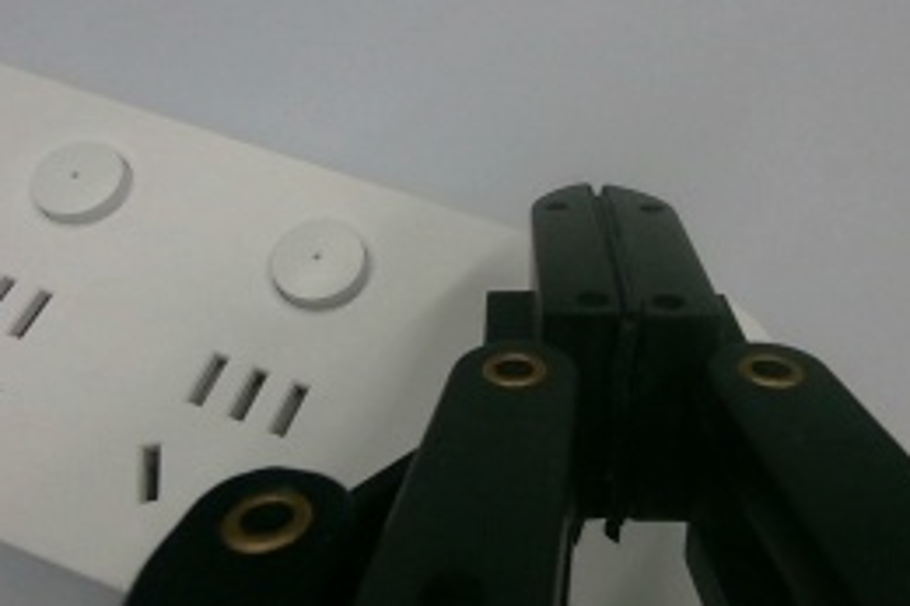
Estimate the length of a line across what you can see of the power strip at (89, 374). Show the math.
Actual size ≈ 6.9 cm
Edges: (33, 551), (170, 124)
Size in pixels = √((170 - 33)² + (551 - 124)²) = 448 px
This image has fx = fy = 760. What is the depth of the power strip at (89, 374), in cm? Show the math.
Distance = focal length · actual size / size in pixels = 760 · 6.9 / 448 = 11.7 cm
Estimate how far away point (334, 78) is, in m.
0.17
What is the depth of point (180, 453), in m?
0.10
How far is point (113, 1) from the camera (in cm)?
18.2
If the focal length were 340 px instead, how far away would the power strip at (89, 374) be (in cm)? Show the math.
Distance = focal length · actual size / size in pixels = 340 · 6.9 / 448 = 5.2 cm
